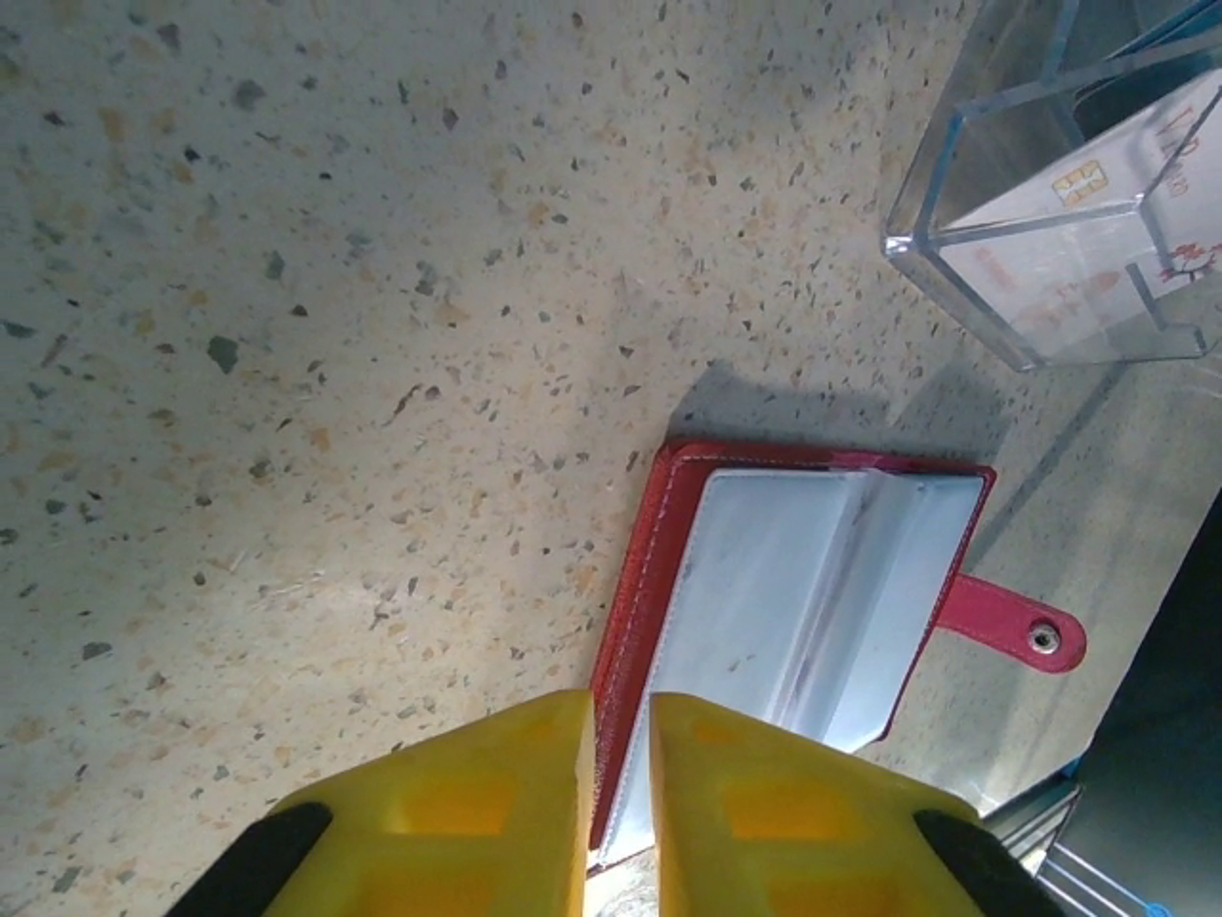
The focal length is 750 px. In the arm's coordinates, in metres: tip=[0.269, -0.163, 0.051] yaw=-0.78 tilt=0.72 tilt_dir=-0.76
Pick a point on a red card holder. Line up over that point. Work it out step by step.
Red card holder: at (802, 593)
Going straight down, the gripper lands at: (452, 579)
Gap right in the image ≈ 0.085 m
Gap up in the image ≈ -0.038 m
Image right, in the arm's axes = (cos(yaw), sin(yaw)) = (cos(-0.78), sin(-0.78)) = (0.711, -0.703)
Image up, in the arm's axes = (-sin(yaw), cos(yaw)) = (0.703, 0.711)
Move = gap right × image right + gap up × image up = 0.085 × (0.711, -0.703) + (-0.038) × (0.703, 0.711) = (0.034, -0.087) m
New position = tip + move = (0.269, -0.163) + (0.034, -0.087) = (0.303, -0.250) m
Length of the move = √(0.034² + (-0.087)²) = 0.093 m
Already lined up (within 0.02 m)? 0.093 ≥ 0.02, so no
